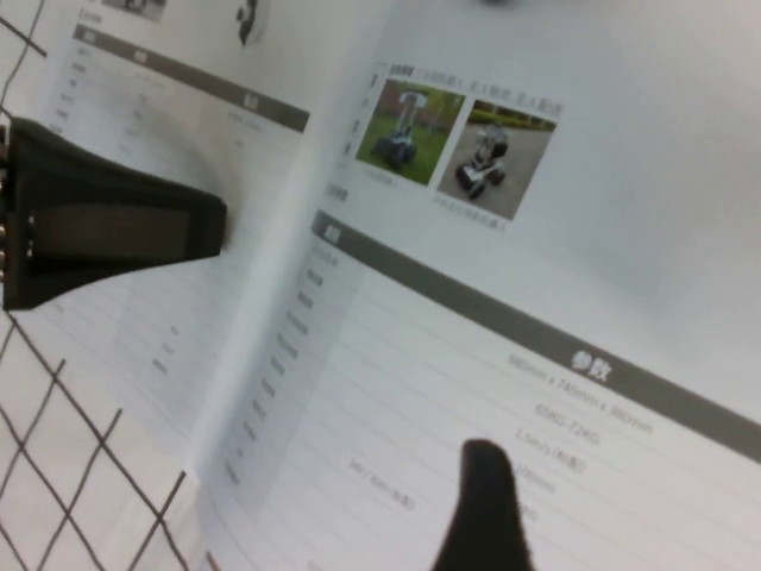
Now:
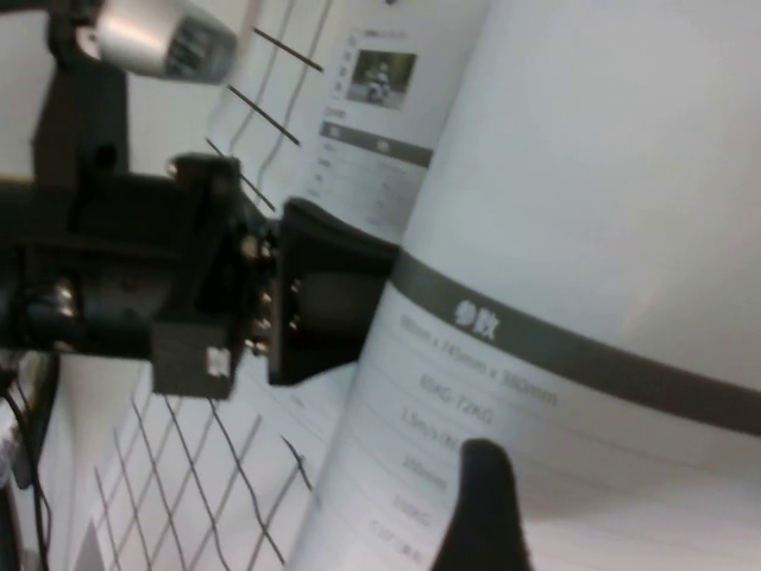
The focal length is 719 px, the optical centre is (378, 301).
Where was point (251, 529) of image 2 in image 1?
[9, 452]
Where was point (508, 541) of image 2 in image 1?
on the gripper
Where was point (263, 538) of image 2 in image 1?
[23, 459]
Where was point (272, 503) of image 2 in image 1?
[32, 423]
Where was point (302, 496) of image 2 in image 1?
[66, 412]
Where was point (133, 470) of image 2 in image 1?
out of view
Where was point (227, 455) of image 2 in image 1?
out of view
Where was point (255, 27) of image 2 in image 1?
out of view
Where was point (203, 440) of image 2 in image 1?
out of view
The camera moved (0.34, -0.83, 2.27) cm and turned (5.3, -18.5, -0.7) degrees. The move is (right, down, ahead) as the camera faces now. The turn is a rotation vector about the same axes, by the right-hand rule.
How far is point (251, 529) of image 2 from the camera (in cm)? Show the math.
Match in image 1: (9, 452)
Lens distortion: small
Without the rotation = (9, 452) rotated by (-5.3, 18.5, 0.7) degrees = (262, 501)
Parallax in y = 501 - 529 = -28 px
Pixels from centre = 501 - 301 = 200 px
Depth = (focal length * move down - pixels from centre * move ahead) / parallax = (719 * (-0.83) - 200 * 2.27) / (-28) = (-596.77 - 454) / (-28) = -1050.77 / (-28) = 37.5 cm
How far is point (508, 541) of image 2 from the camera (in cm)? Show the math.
Match in image 1: it moves with the camera, so can't triangulate
Depth by eye ~ 8.6 cm
